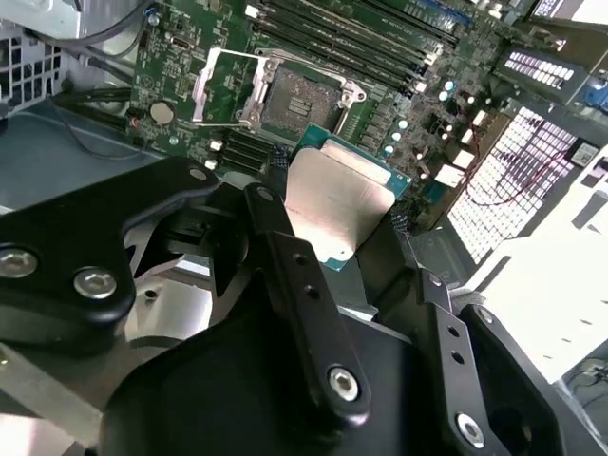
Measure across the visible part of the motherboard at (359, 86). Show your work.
Real span ~ 30.9 cm
Edges: (135, 79), (489, 91)
Span in the image = sqrt((489 - 135)**2 + (91 - 79)**2) = 354 px
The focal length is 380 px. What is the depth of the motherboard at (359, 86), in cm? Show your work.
Distance from the camera = focal length * real span / span in the image = 380 * 30.9 / 354 = 33.2 cm
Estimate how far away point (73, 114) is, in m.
0.35
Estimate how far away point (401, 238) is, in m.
0.14
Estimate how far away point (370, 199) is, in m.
0.14
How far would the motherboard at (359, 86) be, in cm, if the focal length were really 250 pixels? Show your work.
Distance from the camera = focal length * real span / span in the image = 250 * 30.9 / 354 = 21.8 cm
